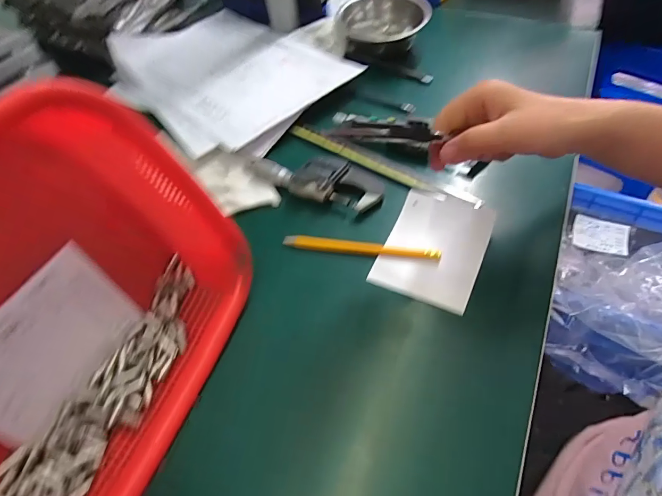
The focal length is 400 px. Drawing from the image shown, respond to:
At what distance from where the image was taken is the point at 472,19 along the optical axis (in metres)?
0.60

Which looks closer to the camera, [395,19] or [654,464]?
[654,464]

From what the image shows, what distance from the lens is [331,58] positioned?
0.55 metres

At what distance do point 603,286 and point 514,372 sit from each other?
411mm

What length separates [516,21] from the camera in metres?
0.58

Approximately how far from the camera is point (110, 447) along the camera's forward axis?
0.975ft

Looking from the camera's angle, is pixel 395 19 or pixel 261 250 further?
pixel 395 19

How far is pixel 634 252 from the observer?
28.51 inches

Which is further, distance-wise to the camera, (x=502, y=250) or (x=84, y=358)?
(x=502, y=250)

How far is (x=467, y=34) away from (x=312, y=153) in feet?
1.11

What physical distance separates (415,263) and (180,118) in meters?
0.34

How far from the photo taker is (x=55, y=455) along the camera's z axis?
286mm

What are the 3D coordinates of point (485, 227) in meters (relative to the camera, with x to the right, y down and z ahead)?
(0.146, -0.019, 0.363)

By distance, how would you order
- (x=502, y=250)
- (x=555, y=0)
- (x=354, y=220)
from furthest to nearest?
(x=555, y=0) > (x=354, y=220) > (x=502, y=250)

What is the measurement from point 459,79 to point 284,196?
0.40m

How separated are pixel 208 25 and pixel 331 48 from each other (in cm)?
22.0

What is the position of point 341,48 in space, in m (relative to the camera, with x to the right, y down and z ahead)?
(0.017, -0.280, 0.556)

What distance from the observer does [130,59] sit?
0.57m

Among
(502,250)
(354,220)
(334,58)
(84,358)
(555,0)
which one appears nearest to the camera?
(84,358)

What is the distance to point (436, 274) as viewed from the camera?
0.35 meters

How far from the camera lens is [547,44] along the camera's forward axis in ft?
1.93

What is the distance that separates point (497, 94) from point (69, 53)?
662 millimetres

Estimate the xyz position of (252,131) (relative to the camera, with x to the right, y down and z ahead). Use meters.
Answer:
(-0.090, -0.136, 0.474)
